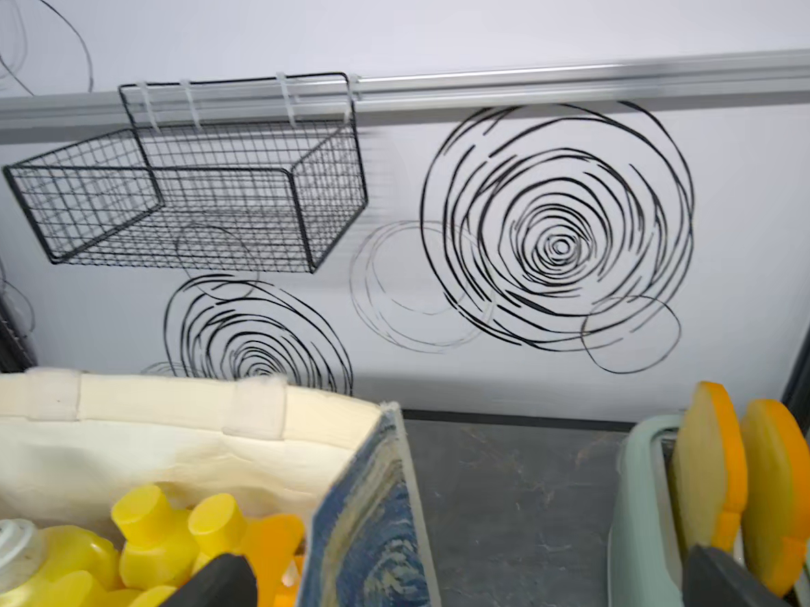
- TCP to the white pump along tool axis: 0.116 m.
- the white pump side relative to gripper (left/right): Left.
